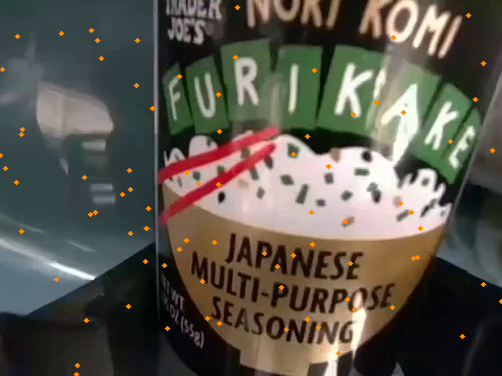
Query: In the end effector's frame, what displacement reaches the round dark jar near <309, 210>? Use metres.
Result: 0.00 to the right, then 0.03 up, then 0.04 back
